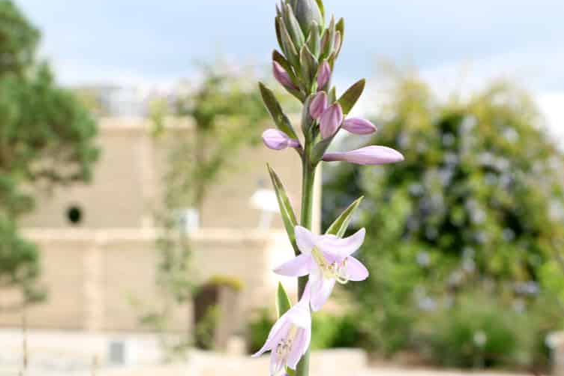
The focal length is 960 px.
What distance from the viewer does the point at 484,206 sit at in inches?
454

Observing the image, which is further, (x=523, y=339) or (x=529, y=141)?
(x=529, y=141)

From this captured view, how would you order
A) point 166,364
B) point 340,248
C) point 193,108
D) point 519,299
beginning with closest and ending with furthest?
point 340,248 < point 166,364 < point 519,299 < point 193,108

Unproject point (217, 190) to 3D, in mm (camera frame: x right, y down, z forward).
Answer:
(-1139, 46, 16871)

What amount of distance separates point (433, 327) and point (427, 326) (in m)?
0.09

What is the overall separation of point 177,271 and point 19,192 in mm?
3531

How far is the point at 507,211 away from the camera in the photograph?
11.8 meters

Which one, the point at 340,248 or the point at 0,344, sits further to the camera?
the point at 0,344

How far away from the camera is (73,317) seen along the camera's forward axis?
15.1 metres

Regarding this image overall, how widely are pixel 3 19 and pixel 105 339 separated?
470cm

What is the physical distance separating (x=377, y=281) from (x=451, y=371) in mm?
1312

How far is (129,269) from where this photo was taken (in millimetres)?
14834

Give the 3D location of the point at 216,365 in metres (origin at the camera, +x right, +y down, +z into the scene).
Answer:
(-0.48, 1.31, 7.06)

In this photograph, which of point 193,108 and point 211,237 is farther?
point 193,108

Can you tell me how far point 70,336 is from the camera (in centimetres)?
1409

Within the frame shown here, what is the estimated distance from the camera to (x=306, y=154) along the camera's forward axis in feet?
3.52

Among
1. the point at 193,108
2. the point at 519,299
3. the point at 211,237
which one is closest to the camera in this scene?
the point at 519,299

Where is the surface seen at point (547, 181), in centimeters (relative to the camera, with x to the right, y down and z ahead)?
(328, -8, 1187)

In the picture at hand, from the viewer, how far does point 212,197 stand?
1698cm

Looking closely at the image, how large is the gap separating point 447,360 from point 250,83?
8045 mm

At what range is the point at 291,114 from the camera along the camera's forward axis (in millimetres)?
10843

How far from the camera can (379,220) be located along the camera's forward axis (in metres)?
10.9

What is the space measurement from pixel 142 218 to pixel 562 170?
8371 millimetres
